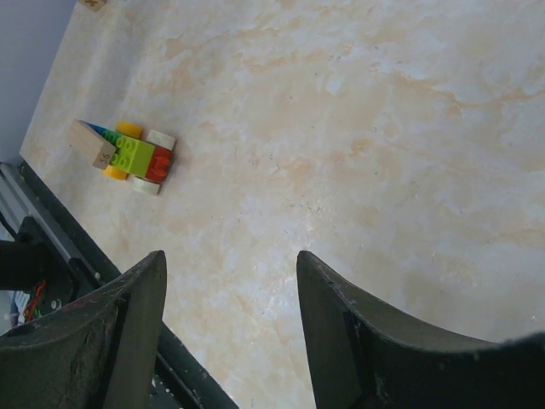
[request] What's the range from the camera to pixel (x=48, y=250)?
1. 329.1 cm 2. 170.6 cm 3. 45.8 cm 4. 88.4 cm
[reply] 3
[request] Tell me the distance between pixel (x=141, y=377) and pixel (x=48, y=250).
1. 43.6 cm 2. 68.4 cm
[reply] 1
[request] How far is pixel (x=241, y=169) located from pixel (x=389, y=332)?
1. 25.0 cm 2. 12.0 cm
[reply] 1
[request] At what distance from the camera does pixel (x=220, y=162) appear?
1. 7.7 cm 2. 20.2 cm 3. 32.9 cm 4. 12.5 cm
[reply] 3
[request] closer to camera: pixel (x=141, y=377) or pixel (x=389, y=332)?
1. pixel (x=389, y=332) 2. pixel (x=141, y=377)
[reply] 1
